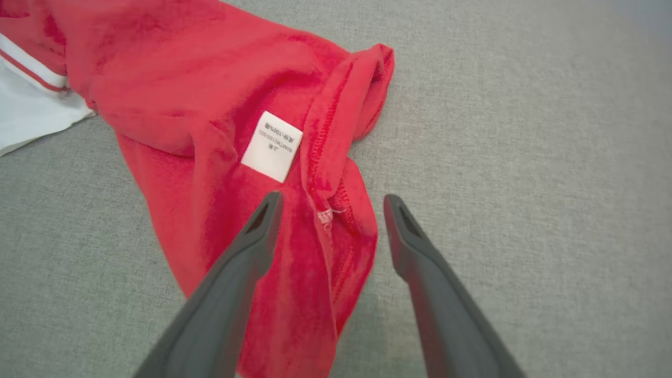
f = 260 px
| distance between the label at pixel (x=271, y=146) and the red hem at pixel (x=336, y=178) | 1.5 inches |
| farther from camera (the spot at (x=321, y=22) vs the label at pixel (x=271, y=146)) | The spot at (x=321, y=22) |
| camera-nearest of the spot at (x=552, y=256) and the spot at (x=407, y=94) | The spot at (x=552, y=256) |
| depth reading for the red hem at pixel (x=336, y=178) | 5.3 inches |
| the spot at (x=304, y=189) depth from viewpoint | 5.5 inches |
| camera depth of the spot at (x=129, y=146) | 5.8 inches |
